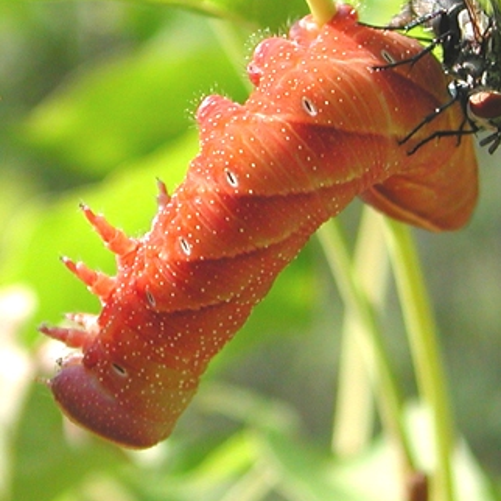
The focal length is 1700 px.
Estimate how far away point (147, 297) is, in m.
0.075
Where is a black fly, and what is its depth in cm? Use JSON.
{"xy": [469, 49], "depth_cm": 7.9}
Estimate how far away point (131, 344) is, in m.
0.076
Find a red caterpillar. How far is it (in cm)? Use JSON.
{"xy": [255, 215], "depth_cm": 7.3}
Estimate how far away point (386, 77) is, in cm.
7.6
